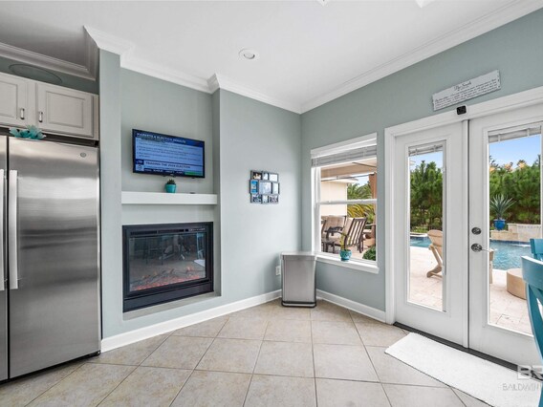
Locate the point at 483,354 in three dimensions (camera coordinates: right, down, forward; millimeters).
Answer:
(1748, 1250, 2022)

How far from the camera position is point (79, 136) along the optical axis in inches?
90.3

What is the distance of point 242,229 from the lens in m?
3.13

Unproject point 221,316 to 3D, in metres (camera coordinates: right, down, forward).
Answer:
(-0.58, 1.32, 2.90)

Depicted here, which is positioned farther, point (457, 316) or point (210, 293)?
point (210, 293)

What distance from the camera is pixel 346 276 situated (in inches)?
122

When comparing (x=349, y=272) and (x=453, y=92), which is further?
(x=349, y=272)

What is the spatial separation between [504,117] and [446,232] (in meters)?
1.04

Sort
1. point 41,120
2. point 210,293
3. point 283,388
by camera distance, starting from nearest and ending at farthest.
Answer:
point 283,388
point 41,120
point 210,293

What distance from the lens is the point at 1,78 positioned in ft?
6.63

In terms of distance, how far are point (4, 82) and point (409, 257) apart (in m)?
3.92

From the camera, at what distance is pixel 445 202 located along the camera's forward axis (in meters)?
2.30

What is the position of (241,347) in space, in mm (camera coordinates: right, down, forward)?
(-268, 1303, 2258)

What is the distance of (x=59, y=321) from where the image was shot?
197 cm

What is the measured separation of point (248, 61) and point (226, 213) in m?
1.68

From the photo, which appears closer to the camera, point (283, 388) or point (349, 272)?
point (283, 388)

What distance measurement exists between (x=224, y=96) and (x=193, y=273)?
215cm

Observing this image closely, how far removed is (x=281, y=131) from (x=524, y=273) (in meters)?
3.09

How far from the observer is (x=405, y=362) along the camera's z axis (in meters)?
1.98

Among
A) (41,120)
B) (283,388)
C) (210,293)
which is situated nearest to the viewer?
(283,388)

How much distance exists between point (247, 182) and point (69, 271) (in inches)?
76.2

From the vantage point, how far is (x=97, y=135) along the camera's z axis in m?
2.32

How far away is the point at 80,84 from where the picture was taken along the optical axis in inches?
107
